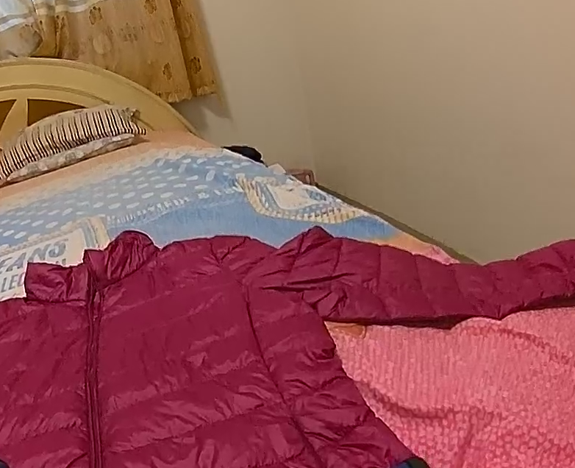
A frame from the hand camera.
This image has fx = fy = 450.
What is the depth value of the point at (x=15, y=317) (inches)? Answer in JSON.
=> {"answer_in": 18.2}
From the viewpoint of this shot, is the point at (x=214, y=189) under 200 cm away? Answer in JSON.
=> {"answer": true}
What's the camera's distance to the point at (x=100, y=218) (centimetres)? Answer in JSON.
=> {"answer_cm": 79.0}
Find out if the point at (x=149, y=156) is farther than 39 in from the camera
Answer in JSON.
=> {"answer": true}
